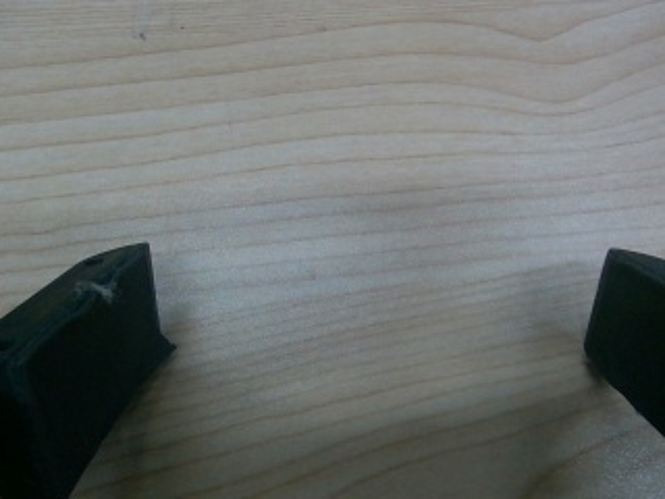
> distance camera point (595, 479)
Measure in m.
0.09 m.
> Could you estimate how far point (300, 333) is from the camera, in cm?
10 cm.
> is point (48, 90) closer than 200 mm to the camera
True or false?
True.
